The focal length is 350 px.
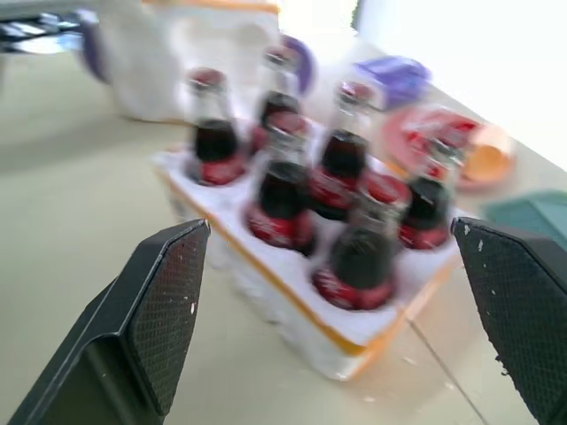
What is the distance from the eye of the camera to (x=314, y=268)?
0.877 ft

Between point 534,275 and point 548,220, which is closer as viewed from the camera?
point 534,275

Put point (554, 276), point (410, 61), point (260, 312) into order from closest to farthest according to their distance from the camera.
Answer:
point (554, 276), point (260, 312), point (410, 61)

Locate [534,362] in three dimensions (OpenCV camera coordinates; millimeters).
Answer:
(51, 30, 68)

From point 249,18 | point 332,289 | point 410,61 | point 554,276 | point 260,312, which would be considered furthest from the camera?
point 410,61

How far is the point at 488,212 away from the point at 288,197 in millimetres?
344

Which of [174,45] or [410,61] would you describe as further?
[410,61]

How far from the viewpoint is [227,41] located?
464 mm

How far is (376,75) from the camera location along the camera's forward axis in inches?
24.73

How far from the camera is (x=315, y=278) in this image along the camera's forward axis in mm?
256

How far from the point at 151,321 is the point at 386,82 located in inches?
25.90

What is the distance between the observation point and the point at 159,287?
6.8 centimetres

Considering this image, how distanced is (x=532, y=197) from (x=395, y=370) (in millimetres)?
360

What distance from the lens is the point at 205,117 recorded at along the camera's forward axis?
0.29 meters

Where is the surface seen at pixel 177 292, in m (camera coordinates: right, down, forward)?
(-0.023, 0.018, 0.077)

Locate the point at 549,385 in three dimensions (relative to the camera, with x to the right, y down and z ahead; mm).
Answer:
(51, 33, 65)

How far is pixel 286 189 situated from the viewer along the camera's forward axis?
258 millimetres

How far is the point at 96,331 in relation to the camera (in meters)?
0.06

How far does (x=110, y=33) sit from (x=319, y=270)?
1.413 ft

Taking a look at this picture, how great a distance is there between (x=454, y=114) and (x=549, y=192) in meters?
0.19

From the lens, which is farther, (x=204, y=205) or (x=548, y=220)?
(x=548, y=220)

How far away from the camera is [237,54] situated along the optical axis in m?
0.48
